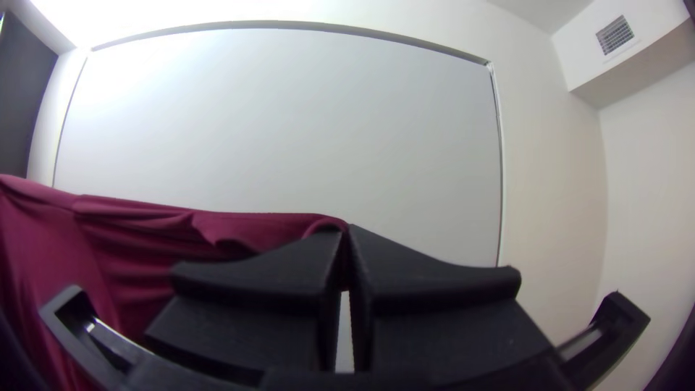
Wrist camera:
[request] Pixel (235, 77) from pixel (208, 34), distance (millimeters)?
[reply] 233 millimetres.
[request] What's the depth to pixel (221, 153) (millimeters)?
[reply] 616 millimetres.
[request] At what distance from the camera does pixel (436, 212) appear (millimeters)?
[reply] 696 millimetres.
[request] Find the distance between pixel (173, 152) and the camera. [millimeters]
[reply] 588 millimetres.
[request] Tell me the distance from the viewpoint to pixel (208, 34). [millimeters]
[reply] 667 millimetres.
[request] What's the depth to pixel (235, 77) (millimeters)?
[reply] 659 millimetres.
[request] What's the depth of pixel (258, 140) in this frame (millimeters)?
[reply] 641 millimetres.
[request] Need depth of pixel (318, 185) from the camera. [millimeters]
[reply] 649 millimetres.
